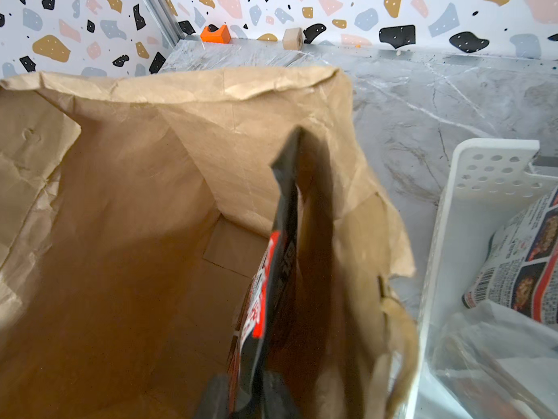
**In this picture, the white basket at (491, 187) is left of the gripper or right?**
right

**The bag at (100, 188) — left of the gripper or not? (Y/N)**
Y

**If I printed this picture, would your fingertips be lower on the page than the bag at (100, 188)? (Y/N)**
Y

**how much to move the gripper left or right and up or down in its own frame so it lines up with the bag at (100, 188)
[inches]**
4.3 inches left, then 1.0 inches up

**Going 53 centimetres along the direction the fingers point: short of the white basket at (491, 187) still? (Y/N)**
N

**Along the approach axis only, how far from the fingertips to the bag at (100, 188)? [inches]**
5.0 inches

